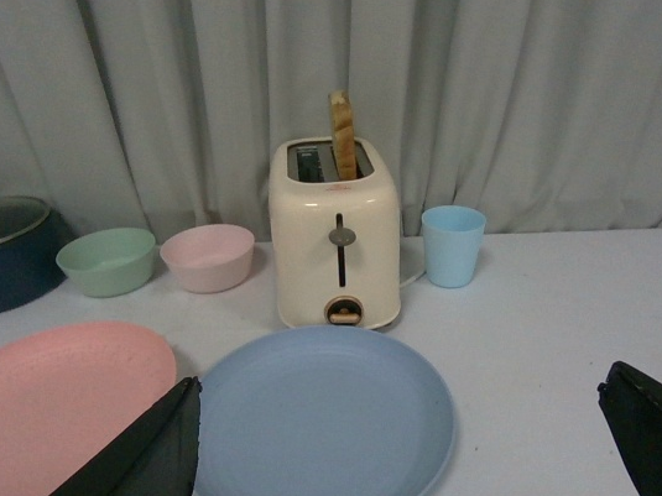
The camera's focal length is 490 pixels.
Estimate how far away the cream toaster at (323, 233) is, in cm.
49.0
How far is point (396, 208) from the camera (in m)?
0.49
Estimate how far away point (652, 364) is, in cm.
48.9
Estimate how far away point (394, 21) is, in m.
0.55
